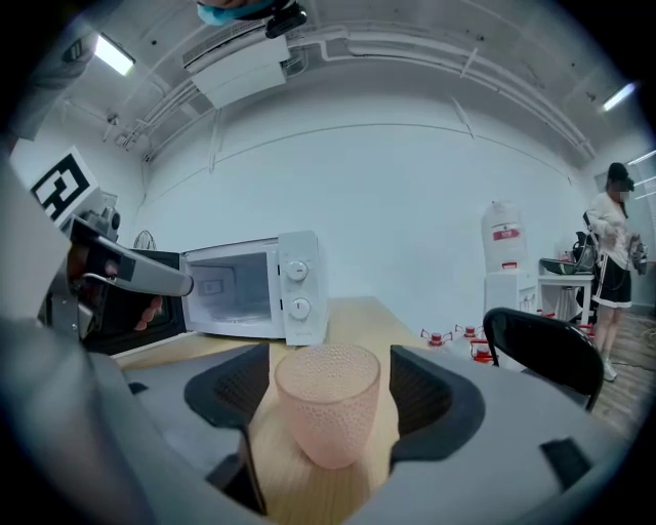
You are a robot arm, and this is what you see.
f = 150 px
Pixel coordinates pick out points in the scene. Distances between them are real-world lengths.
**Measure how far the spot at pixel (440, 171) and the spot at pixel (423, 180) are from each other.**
~189 mm.

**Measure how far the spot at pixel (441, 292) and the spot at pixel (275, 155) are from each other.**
~1626 mm.

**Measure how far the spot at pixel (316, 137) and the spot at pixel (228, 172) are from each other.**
~837 mm.

